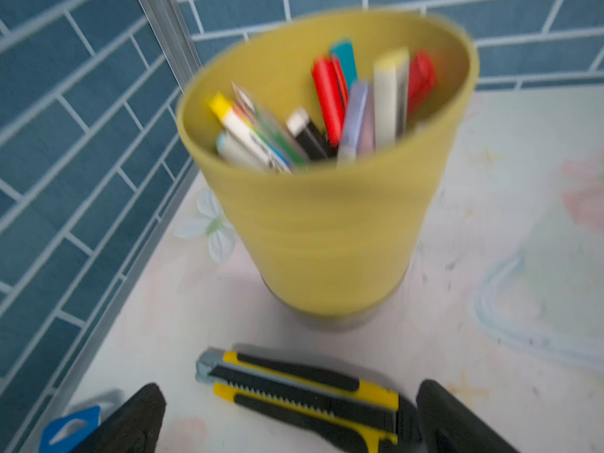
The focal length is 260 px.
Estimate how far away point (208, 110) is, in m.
0.133
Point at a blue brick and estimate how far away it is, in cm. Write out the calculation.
Position in the image: (2, 345)
Edges: (13, 302), (41, 324)
Span in the image = √((41 − 13)² + (324 − 302)²) = 36 px
True span ≈ 3.2 cm
Distance = focal length × true span / span in the image = 260 × 3.2 / 36 = 23.1 cm
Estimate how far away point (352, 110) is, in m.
0.137
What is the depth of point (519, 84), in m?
0.322
